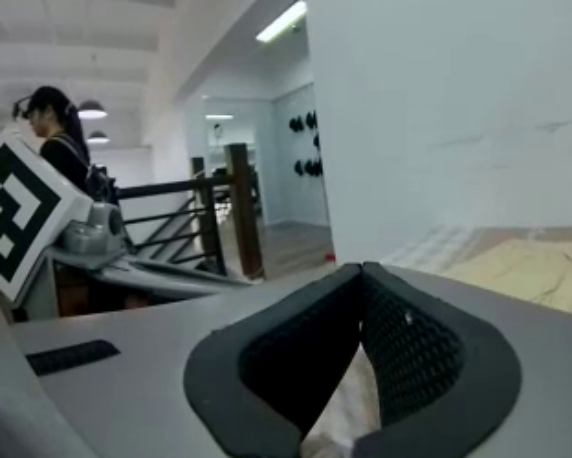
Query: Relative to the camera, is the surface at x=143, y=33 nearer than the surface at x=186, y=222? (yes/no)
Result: No
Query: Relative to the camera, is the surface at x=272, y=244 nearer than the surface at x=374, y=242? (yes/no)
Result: No
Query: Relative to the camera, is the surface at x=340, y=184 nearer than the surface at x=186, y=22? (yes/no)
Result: Yes
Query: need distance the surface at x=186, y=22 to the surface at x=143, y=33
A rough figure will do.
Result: I'd say 2.0 metres.
